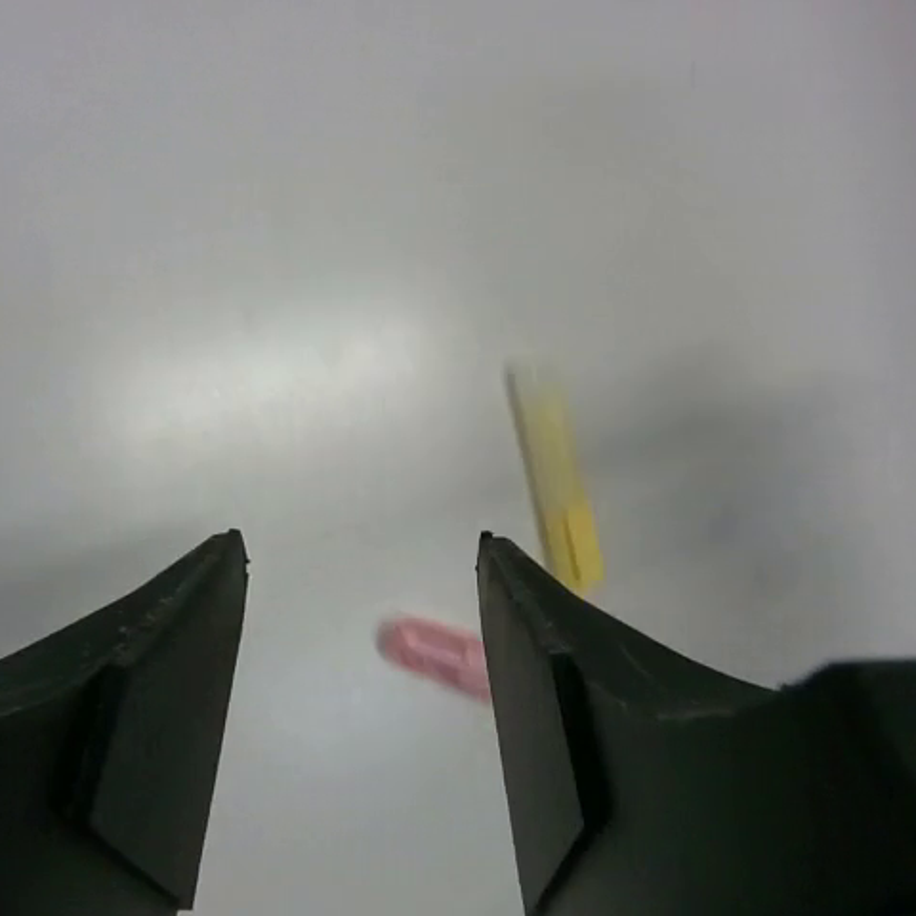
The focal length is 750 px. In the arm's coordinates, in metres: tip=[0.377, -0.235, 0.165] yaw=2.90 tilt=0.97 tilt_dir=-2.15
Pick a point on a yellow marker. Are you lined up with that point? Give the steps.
Yellow marker: at (535, 399)
Spot straight below the gripper: (202, 517)
Offset right in the image ≈ 0.151 m
Offset up in the image ≈ 0.051 m
Image right, in the arm's axes = (cos(yaw), sin(yaw)) = (cos(2.90), sin(2.90)) = (-0.971, 0.239)
Image up, in the arm's axes = (-sin(yaw), cos(yaw)) = (-0.239, -0.971)
Move = offset right × image right + offset up × image up = 0.151 × (-0.971, 0.239) + 0.051 × (-0.239, -0.971) = (-0.159, -0.013) m
Goal = tip + move = (0.377, -0.235) + (-0.159, -0.013) = (0.218, -0.248) m
Distance to move = √((-0.159)² + (-0.013)²) = 0.160 m
Lined up (within 0.02 m)? 0.160 ≥ 0.02, so no
